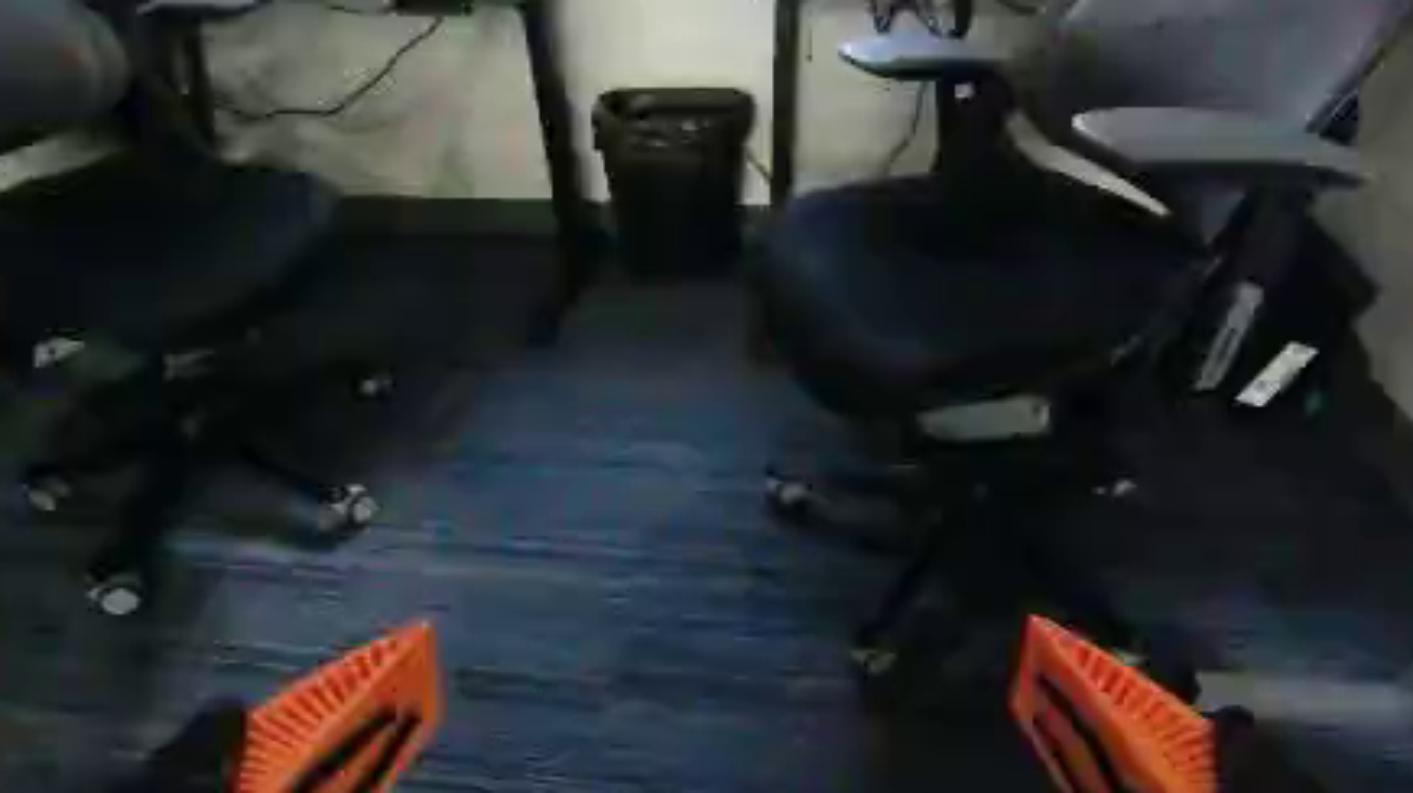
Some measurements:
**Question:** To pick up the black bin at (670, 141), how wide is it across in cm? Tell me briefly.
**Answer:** About 32 cm across.

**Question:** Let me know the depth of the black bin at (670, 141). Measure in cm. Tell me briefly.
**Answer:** Approximately 174 cm.

